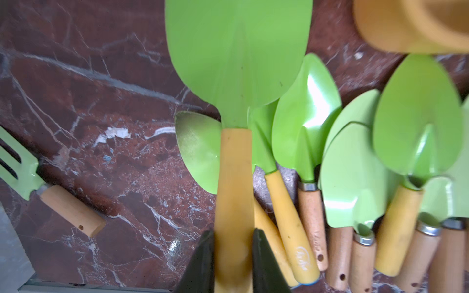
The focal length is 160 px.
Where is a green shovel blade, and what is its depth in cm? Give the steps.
Location: (310, 105)
Edges: (277, 106), (331, 126)
Apparent size = sqrt((331 - 277)**2 + (126 - 106)**2) = 58 px
True size ~ 5.9 cm
Depth = focal length * true size / apparent size = 160 * 5.9 / 58 = 16.3 cm
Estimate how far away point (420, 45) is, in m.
0.111
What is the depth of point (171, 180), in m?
0.206
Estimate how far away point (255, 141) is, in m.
0.172
